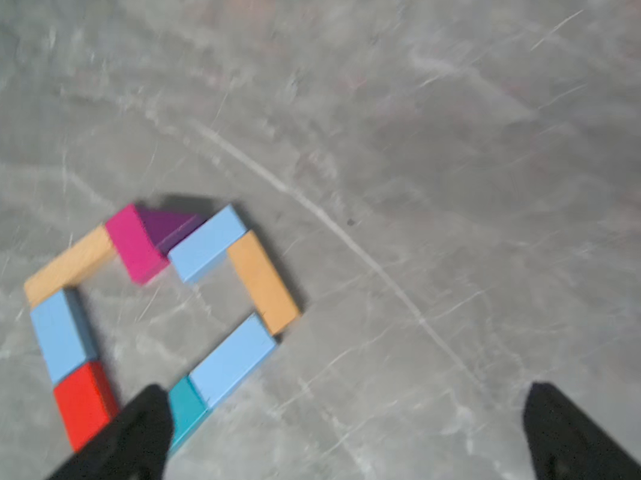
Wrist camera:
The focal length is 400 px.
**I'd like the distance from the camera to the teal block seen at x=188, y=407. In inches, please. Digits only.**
11.2

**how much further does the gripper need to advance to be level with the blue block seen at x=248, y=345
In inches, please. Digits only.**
6.0

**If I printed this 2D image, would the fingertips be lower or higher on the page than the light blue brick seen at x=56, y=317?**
lower

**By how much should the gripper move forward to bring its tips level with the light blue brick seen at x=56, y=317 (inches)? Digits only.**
7.0

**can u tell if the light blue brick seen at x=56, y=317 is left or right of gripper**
left

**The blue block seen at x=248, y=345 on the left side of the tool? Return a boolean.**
true

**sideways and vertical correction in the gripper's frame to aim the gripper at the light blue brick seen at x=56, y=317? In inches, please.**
left by 8.5, then down by 5.7

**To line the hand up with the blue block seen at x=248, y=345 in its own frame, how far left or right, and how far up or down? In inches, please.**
left by 2.3, then down by 5.7

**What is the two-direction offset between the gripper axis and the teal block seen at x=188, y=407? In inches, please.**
left by 3.9, then down by 6.8

